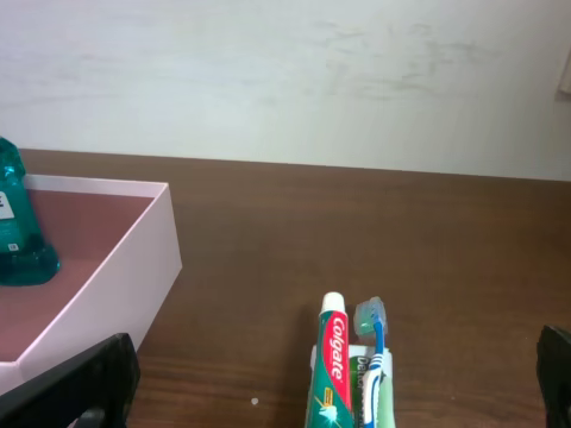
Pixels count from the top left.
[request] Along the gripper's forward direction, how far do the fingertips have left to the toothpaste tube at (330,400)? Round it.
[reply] 3 in
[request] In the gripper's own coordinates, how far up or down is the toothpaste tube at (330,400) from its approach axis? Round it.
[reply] down 5 in
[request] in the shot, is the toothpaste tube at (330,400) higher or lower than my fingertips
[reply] lower
